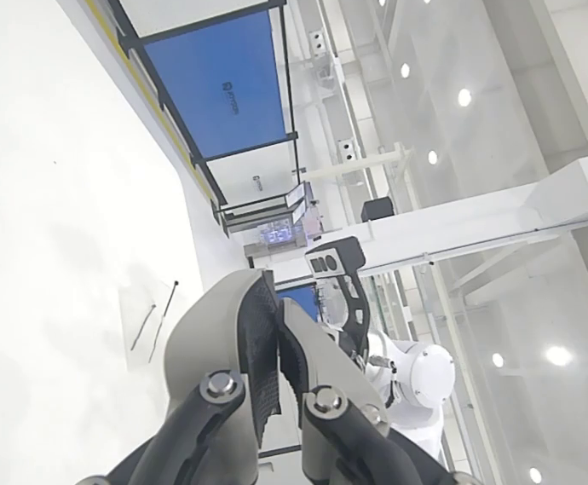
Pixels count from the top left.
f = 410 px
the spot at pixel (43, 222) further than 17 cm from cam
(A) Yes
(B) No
A
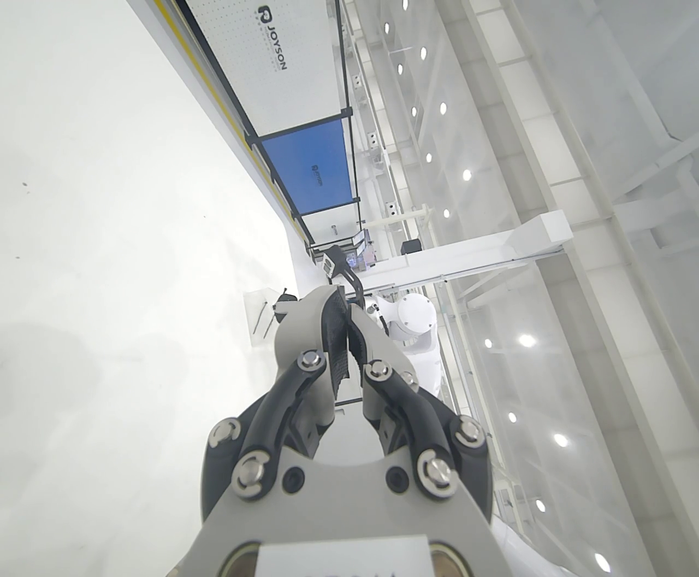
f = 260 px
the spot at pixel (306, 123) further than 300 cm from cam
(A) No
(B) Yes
A
